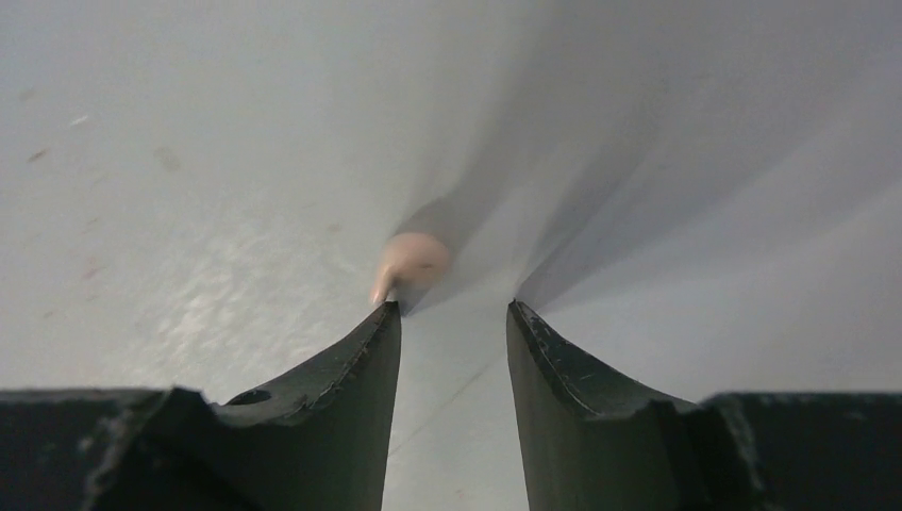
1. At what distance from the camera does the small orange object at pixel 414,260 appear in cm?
14.1 cm
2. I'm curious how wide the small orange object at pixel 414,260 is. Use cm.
2.4 cm
